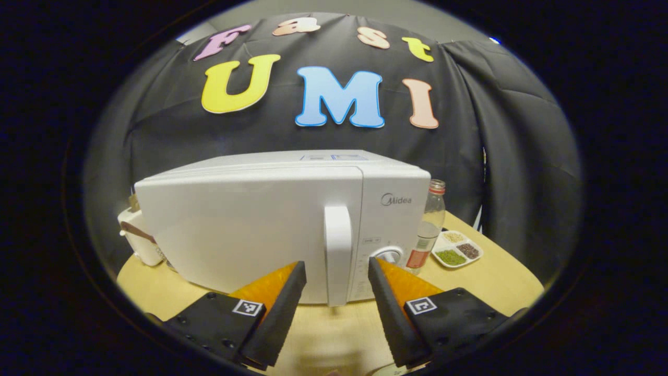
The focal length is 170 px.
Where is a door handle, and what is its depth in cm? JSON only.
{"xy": [338, 251], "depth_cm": 13.7}
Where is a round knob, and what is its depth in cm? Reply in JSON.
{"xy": [388, 256], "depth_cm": 17.4}
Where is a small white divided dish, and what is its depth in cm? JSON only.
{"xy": [457, 249], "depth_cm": 35.1}
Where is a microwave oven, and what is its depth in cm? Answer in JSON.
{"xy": [282, 224], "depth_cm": 16.0}
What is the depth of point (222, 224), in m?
0.152
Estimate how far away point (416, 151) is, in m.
0.662
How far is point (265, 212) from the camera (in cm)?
15.3
